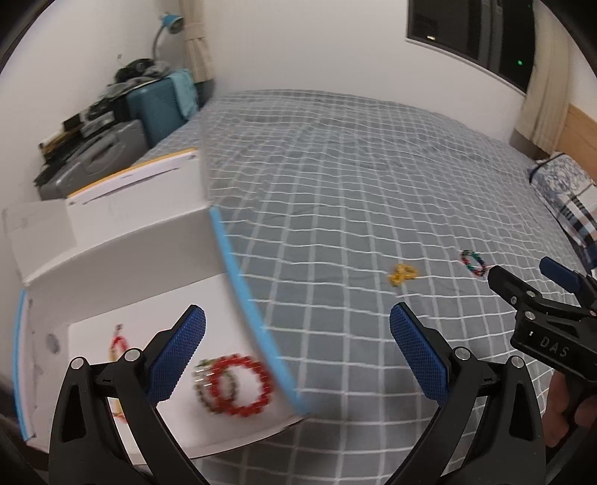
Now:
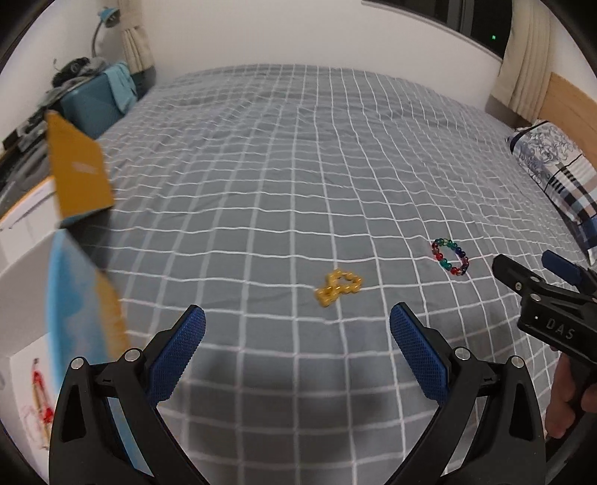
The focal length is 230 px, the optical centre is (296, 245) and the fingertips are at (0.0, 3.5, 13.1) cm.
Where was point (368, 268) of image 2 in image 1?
[420, 265]
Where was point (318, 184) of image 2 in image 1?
[382, 205]
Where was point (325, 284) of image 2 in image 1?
[395, 272]
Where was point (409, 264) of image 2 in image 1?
[446, 265]
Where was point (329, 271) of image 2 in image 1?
[396, 264]
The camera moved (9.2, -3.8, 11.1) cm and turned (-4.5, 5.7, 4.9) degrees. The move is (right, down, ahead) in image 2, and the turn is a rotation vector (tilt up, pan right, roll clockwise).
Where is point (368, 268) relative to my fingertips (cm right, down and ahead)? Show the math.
In image 1: (420, 265)
Lens distortion: noticeable, but triangulation still works here
Corrected for the turn = (420, 265) rotated by (4.5, -5.7, -4.9) degrees = (392, 237)
Parallax in y = 237 − 268 = -31 px
Pixels from centre = 237 − 245 = -8 px
Depth = (focal length × move down − pixels from centre × move ahead) / parallax = (230 × (-3.8) − (-8) × 11.1) / (-31) = (-874 − (-88.8)) / (-31) = -785.2 / (-31) = 25.3 cm
Right of the camera ≈ 8.2 cm
Down from the camera ≈ 2.7 cm
Offset = (right, down, depth) − fingertips = (8.2, 2.7, 25.3) − (0.0, 3.5, 13.1) = (8.2, -0.8, 12.2) cm
Would closing now pinch that exact spot? no
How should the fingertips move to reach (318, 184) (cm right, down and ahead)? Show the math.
In image 1: (382, 205)
Lens distortion: too large to triangulate
Depth ≈ 35.4 cm
Right of the camera ≈ 3.5 cm
Down from the camera ≈ -9.6 cm
Offset = (right, down, depth) − fingertips = (3.5, -9.6, 35.4) − (0.0, 3.5, 13.1) = (3.5, -13.1, 22.3) cm
Would closing now pinch that exact spot? no
